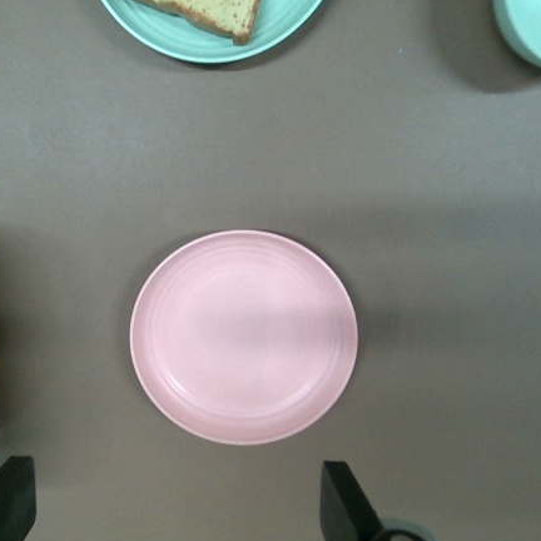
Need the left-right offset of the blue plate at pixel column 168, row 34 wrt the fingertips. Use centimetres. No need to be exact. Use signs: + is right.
-2
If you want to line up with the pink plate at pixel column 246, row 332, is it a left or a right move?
right
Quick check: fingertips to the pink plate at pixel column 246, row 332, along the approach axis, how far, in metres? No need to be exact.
0.28
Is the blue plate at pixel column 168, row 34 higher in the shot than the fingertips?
yes
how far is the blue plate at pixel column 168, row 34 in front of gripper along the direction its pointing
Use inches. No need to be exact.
9
